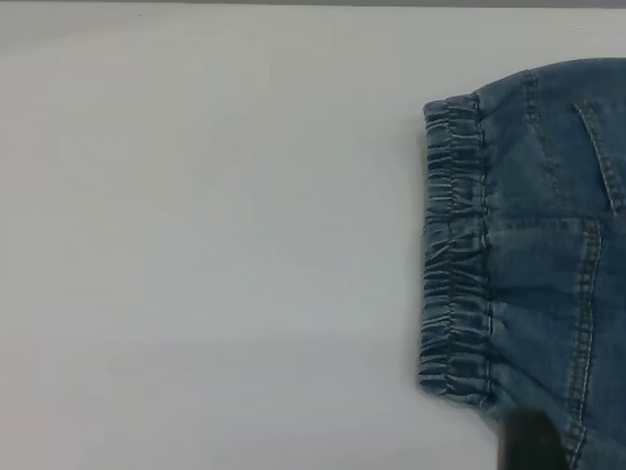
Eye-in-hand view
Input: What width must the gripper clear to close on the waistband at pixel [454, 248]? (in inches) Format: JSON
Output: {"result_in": 1.6}
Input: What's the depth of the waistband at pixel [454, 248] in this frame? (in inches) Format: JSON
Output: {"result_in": 20.6}
